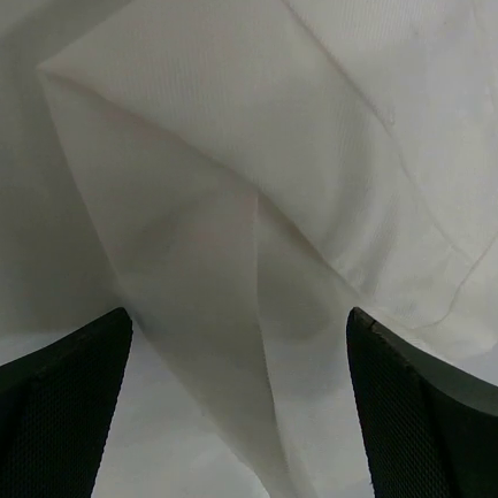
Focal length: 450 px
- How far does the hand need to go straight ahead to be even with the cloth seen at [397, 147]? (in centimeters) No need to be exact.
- Around 6 centimeters forward.
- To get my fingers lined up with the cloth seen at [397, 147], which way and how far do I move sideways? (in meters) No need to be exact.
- For the cloth seen at [397, 147]: 0.06 meters right.
